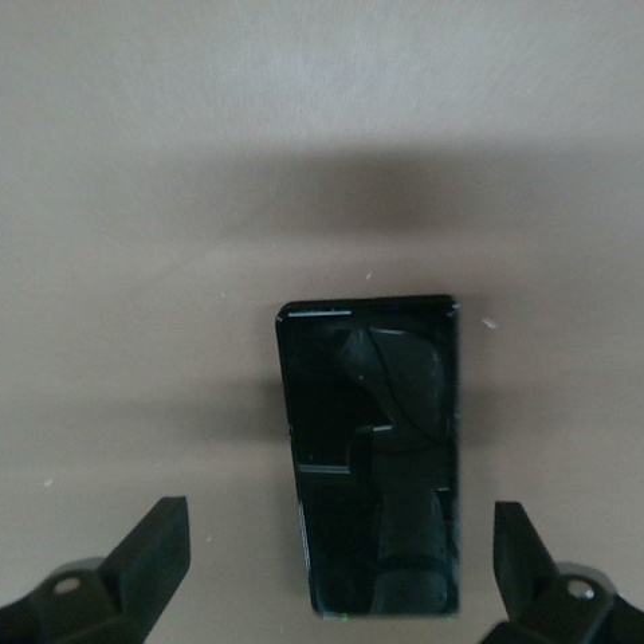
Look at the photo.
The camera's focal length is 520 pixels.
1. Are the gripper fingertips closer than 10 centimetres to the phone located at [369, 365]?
Yes
